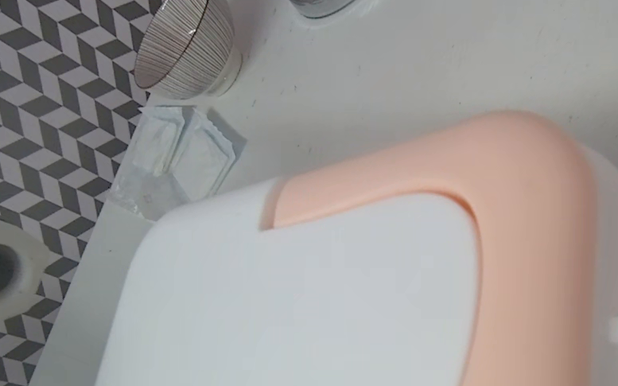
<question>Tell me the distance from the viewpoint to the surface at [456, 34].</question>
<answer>roughly 36.5 cm</answer>
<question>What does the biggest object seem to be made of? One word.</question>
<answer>Plastic</answer>
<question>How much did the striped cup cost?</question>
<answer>The photo can't show what the cup cost, so I can't tell.</answer>
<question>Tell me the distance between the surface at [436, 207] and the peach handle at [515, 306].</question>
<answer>roughly 2.6 cm</answer>
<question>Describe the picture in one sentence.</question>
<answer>A large white and peach object fills much of a close-up view of a white surface, with a striped cup and two small clear packets near a grey and white geometric pattern.</answer>
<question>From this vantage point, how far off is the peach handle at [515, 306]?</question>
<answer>roughly 8.4 cm</answer>
